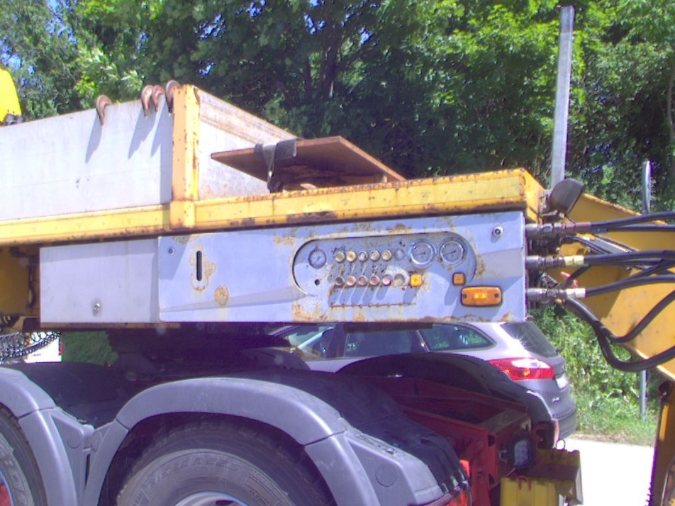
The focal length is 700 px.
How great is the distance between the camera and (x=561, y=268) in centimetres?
242

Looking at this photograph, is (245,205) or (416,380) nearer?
(245,205)

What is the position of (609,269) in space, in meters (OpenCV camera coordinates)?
(0.88, 0.06, 2.42)

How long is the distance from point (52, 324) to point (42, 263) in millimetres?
475

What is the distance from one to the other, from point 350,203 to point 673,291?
103 centimetres

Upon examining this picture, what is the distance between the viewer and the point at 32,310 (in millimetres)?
3299

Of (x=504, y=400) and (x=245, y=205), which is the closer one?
(x=245, y=205)

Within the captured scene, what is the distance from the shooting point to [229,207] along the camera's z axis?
93.5 inches

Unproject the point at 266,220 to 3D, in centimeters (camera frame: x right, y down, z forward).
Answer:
(-24, -11, 231)

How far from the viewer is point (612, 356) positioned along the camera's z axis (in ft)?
6.95

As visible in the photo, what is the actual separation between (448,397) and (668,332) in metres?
1.67

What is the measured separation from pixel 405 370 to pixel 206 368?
1157mm

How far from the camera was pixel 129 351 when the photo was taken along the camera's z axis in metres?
2.98

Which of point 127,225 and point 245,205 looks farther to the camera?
point 127,225

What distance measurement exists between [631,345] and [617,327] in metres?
0.07

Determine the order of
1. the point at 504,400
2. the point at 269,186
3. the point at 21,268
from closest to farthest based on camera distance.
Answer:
the point at 269,186 < the point at 21,268 < the point at 504,400

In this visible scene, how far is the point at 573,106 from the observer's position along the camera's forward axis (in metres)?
2.42

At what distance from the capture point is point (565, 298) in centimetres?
202

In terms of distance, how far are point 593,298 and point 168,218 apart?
139cm

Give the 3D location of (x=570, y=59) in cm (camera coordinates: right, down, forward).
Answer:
(75, -60, 240)

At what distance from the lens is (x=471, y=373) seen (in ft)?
12.6

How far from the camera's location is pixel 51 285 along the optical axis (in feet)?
10.8

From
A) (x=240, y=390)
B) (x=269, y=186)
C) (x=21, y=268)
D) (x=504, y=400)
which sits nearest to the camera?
(x=269, y=186)
